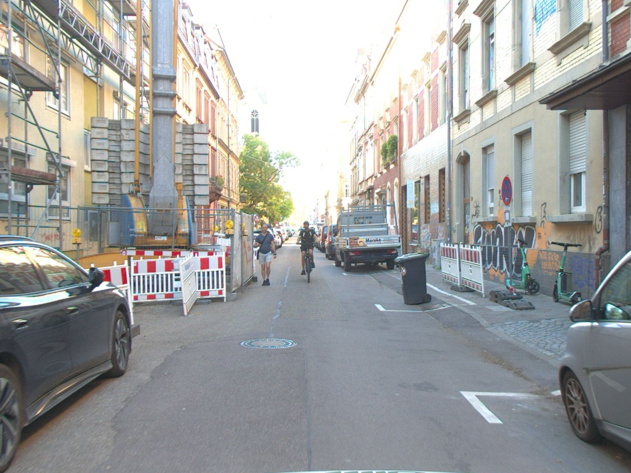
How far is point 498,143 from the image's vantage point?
1792 cm

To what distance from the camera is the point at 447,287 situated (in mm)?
16841

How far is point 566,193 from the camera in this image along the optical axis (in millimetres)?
13540

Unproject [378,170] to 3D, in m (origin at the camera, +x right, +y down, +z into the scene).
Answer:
(4.46, -4.43, 45.29)

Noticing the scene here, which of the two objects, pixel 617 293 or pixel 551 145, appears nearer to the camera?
pixel 617 293

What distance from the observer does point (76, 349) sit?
223 inches

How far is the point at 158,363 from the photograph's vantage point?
7927 mm

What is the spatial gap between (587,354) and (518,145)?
41.3ft

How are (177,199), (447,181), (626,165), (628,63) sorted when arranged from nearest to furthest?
(628,63) < (626,165) < (177,199) < (447,181)

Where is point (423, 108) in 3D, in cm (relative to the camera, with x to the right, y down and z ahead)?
(489, -553, 2885)

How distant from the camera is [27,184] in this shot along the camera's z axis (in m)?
15.5

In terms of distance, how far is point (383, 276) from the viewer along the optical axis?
71.1ft

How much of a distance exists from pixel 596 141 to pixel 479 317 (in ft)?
13.0

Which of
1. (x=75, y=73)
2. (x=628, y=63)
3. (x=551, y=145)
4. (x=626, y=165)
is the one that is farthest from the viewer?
(x=75, y=73)

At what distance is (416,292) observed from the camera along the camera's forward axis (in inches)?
556

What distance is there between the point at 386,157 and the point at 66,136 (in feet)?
81.0

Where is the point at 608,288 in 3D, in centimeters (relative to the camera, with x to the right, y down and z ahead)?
(208, 35, 448)

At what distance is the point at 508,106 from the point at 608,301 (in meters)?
13.5

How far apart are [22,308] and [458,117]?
1899 cm

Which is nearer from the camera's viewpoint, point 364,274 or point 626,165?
point 626,165

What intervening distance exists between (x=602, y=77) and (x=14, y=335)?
8315 millimetres

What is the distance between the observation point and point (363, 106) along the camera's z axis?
178 ft
